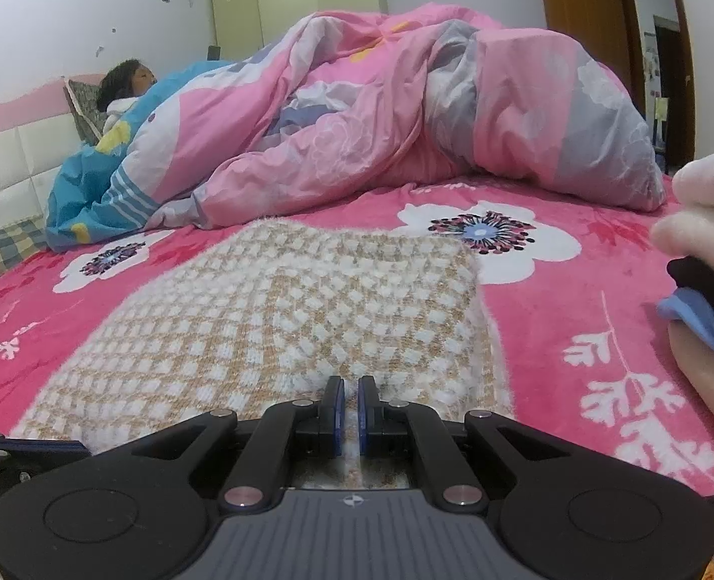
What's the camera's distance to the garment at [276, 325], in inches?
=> 5 in
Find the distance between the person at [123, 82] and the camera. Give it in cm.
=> 92 cm
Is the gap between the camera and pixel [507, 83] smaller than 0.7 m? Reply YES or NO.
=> YES
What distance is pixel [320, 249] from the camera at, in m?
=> 0.19 m
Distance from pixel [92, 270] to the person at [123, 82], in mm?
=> 857 mm
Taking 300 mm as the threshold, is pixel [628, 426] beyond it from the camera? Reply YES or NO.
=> NO
